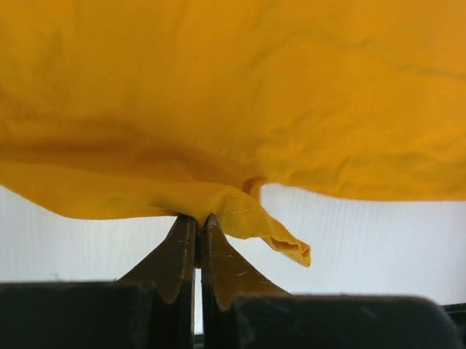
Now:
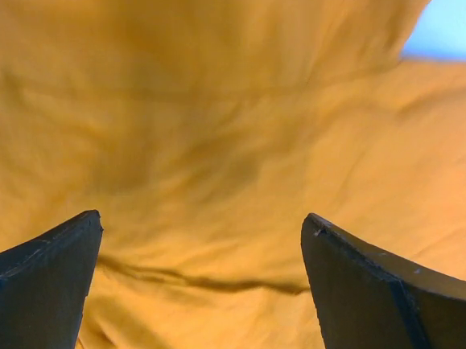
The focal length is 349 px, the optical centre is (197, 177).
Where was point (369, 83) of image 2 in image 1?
out of view
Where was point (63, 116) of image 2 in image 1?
out of view
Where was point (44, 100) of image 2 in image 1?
out of view
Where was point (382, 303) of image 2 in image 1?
on the gripper
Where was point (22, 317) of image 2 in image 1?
on the gripper
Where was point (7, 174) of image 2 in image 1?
out of view
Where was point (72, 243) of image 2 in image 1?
on the gripper
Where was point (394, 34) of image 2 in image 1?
out of view
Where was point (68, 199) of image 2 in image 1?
out of view
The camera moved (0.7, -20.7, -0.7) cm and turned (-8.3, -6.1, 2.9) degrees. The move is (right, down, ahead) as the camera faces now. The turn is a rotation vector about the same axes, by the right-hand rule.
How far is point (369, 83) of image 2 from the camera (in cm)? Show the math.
Match in image 1: out of view, so can't triangulate
Depth by eye ~ 16.6 cm
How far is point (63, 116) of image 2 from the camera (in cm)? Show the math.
Match in image 1: out of view, so can't triangulate
Depth by eye ~ 14.9 cm
